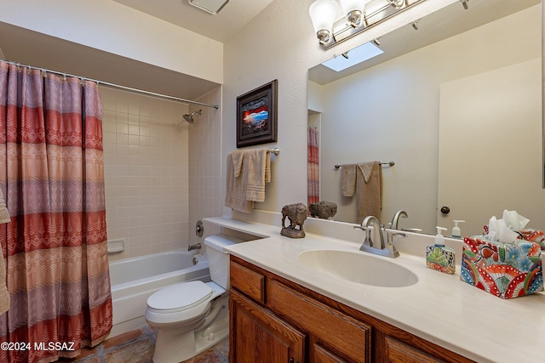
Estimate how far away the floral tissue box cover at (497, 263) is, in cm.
64.8
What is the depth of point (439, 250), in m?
0.85
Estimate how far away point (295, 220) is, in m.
1.36
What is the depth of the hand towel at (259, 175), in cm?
166.0
